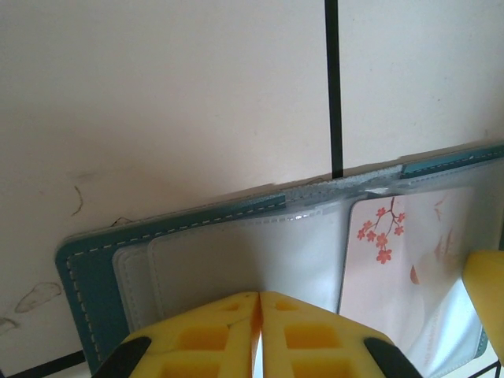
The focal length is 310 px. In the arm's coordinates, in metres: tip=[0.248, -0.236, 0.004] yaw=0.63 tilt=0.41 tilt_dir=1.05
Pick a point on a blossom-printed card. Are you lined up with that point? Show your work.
Blossom-printed card: at (406, 251)
Where the gripper would land: (253, 301)
Gap right in the picture ~ 0.058 m
Gap up in the picture ~ 0.006 m
Picture right, in the arm's axes = (cos(yaw), sin(yaw)) = (cos(0.63), sin(0.63)) = (0.808, 0.589)
Picture up, in the arm's axes = (-sin(yaw), cos(yaw)) = (-0.589, 0.808)
Move = gap right * picture right + gap up * picture up = 0.058 * (0.808, 0.589) + 0.006 * (-0.589, 0.808) = (0.043, 0.039) m
Target = tip + move = (0.248, -0.236) + (0.043, 0.039) = (0.291, -0.197) m
Distance to move = sqrt(0.043**2 + 0.039**2) = 0.058 m
Lined up (within 0.02 m)? 0.058 >= 0.02, so no
